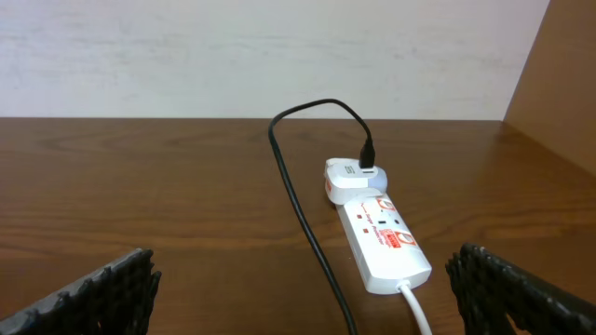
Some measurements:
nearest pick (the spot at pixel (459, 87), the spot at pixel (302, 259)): spot at pixel (302, 259)
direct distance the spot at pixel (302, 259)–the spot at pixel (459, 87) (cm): 53
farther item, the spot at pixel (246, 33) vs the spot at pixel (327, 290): spot at pixel (246, 33)
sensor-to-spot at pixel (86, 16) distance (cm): 49
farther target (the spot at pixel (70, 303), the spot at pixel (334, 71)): spot at pixel (334, 71)
